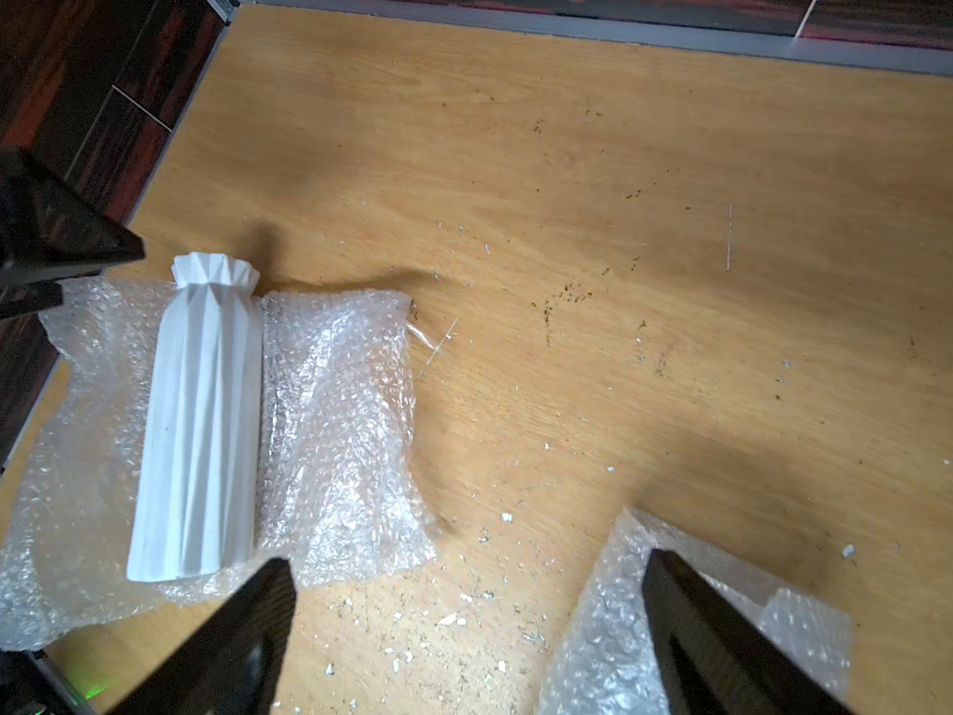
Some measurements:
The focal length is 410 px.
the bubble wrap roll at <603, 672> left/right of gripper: right
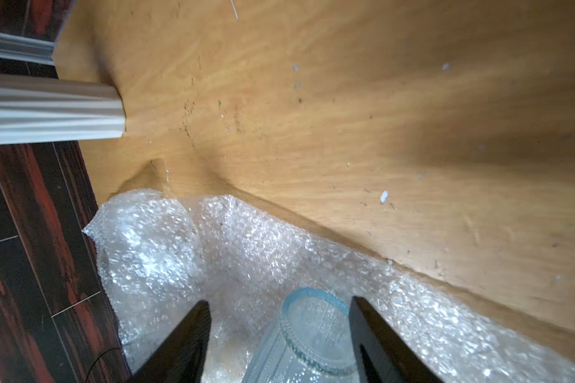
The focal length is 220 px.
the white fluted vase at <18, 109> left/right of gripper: left
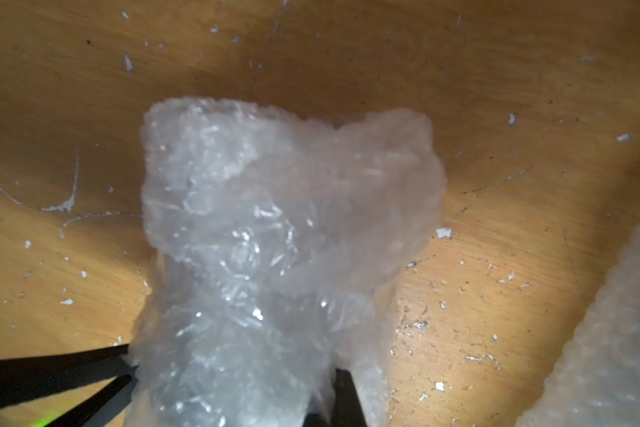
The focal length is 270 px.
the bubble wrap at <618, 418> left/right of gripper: right
